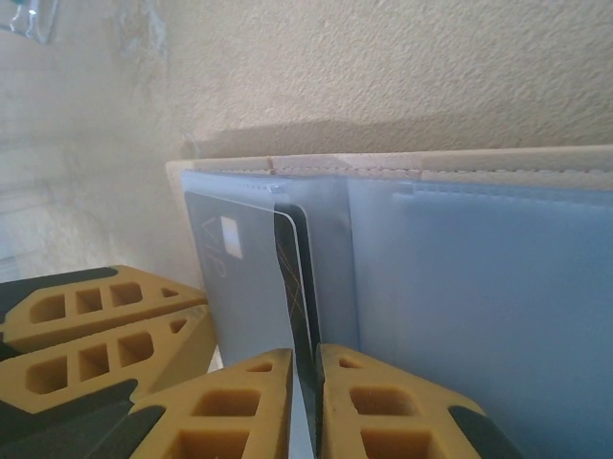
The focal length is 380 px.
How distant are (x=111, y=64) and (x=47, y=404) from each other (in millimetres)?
138

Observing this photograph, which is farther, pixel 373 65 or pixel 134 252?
pixel 134 252

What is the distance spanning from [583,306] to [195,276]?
140mm

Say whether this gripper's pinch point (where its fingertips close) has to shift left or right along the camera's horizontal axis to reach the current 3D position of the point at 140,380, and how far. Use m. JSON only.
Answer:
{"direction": "left", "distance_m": 0.049}

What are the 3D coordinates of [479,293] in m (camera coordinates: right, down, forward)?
(0.034, 0.013, 0.074)

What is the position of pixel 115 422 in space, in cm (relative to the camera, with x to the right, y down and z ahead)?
(-5.3, 5.4, 10.4)

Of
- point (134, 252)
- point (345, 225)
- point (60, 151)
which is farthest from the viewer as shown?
point (60, 151)

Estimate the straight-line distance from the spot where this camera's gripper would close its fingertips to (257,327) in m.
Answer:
0.030

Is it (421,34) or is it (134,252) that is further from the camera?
(134,252)

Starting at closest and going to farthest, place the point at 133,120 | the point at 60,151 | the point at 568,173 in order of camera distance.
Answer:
the point at 568,173 < the point at 133,120 < the point at 60,151

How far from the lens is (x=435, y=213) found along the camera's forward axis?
0.076 meters

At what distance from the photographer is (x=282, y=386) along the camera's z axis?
0.071 m

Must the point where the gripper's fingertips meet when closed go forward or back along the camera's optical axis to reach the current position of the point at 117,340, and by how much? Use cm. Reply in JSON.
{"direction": "forward", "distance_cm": 2.5}

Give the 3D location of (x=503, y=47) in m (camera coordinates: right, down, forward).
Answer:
(0.034, -0.030, 0.063)

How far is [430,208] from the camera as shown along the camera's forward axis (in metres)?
0.077

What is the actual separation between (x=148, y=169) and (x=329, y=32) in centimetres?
11.4

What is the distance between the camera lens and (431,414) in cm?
6.1

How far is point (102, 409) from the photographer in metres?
0.102

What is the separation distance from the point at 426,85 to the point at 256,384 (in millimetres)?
67

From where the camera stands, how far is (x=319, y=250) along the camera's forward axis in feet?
0.316

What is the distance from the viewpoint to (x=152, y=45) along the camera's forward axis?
0.138 m

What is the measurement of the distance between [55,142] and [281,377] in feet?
0.865

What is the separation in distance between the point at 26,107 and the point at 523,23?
0.339 metres

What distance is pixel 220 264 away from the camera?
13.3cm

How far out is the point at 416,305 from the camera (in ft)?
0.277

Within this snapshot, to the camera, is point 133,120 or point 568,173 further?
point 133,120

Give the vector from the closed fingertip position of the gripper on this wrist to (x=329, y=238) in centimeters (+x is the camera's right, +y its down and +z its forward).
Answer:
(0.6, -3.1, 0.1)
